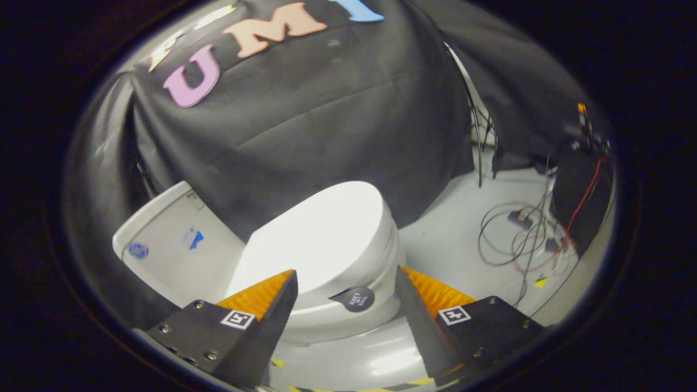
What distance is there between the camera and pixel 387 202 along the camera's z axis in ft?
2.725

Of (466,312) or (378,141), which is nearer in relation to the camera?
(466,312)

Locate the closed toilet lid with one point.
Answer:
(316, 233)

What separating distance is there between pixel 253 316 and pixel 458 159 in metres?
1.065

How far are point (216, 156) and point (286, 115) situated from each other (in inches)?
14.17

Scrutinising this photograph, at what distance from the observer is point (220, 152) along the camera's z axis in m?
0.636

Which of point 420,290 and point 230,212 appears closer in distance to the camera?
point 420,290

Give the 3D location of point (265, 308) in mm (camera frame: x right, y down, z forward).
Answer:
(-46, 70, 78)

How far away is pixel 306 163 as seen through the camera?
27.99 inches

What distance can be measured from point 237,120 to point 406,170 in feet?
2.443

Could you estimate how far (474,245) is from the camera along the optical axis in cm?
60.0

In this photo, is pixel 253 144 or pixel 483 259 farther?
pixel 253 144

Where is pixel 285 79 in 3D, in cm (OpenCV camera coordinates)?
(-23.5, -50.3, 55.0)

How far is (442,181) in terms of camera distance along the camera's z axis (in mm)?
874

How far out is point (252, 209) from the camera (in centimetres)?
77.6

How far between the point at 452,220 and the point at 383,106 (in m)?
0.644

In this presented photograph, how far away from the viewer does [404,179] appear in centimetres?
79.7

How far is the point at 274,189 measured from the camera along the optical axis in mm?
744
